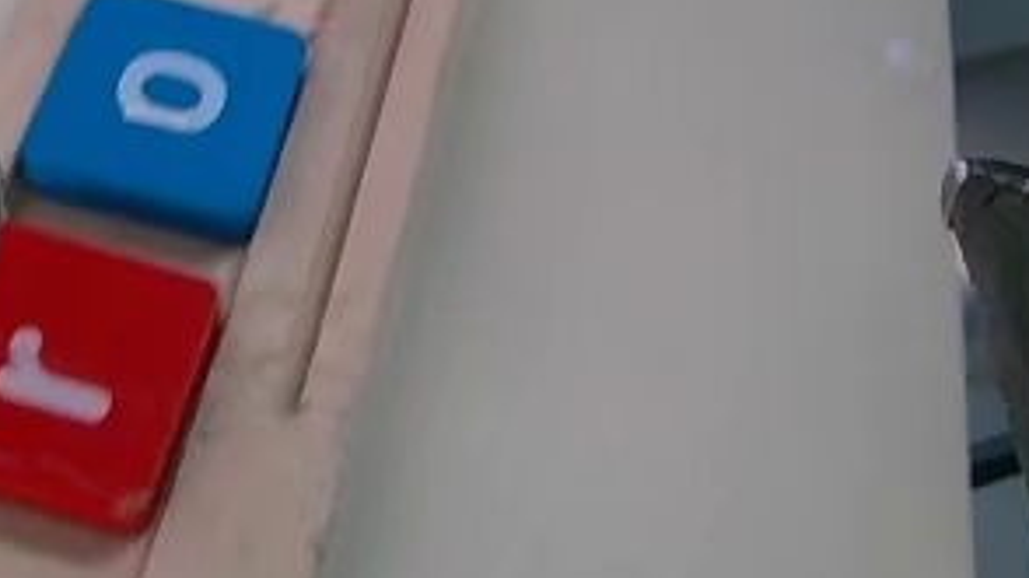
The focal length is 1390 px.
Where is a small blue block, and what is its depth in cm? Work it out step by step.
Pixel: (166, 103)
Opposite edges: (50, 81), (281, 140)
Apparent span = √((281 - 50)² + (140 - 81)²) = 238 px
Actual span ≈ 3.1 cm
Depth = focal length · actual span / apparent span = 1390 · 3.1 / 238 = 18.1 cm
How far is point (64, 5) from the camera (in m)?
0.190
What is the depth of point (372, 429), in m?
0.164
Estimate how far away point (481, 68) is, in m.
0.197
